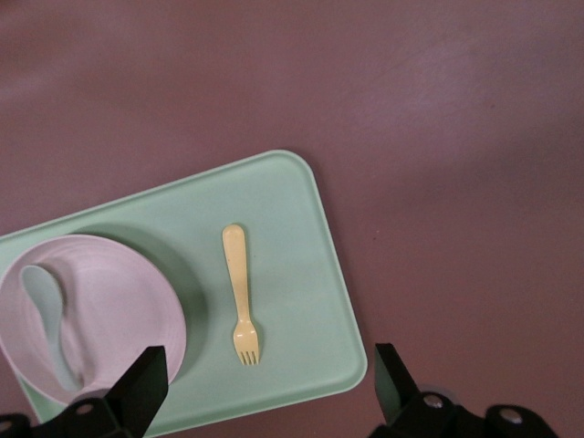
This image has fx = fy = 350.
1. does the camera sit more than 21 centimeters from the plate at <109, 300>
yep
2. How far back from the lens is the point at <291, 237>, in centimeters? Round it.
I'd say 36 centimeters.
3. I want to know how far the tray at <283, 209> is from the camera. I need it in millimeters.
Around 352 millimeters.
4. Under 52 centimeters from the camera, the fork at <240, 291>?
yep
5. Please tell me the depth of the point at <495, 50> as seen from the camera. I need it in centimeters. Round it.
Maybe 32 centimeters.
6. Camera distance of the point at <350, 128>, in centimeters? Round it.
34 centimeters from the camera.
